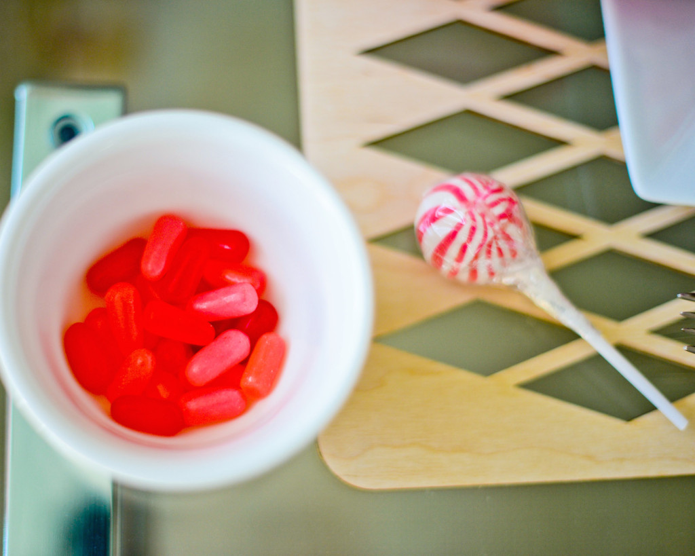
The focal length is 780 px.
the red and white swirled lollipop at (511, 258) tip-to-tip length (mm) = 90
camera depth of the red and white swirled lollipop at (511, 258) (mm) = 203
